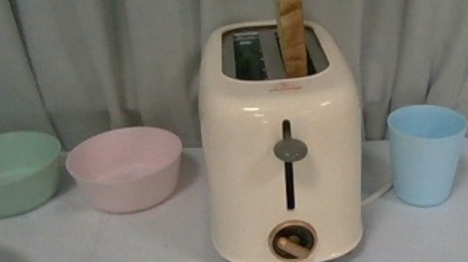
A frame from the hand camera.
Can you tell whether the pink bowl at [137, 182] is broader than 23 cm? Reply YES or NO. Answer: NO
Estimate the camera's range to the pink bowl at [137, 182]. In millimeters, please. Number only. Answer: 567
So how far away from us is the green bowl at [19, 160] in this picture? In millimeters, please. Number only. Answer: 653
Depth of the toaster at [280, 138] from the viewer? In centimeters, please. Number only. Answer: 43.3
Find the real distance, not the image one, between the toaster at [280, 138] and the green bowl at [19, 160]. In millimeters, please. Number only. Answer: 370
